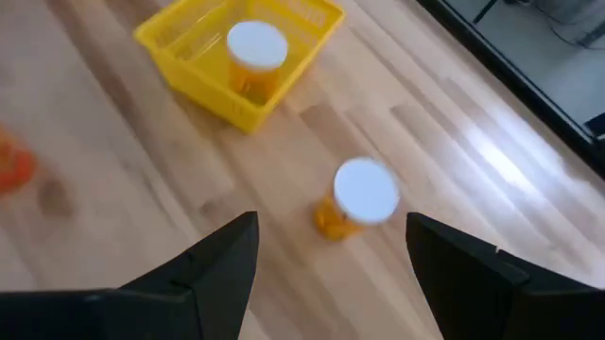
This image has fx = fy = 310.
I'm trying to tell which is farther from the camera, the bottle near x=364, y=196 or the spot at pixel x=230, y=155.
the spot at pixel x=230, y=155

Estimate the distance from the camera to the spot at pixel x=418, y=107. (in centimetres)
33.8cm

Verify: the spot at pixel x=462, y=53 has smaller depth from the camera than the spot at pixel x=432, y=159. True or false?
false

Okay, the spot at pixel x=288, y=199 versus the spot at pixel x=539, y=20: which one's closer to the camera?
the spot at pixel x=288, y=199

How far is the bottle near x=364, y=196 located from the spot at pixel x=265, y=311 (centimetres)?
10.6cm

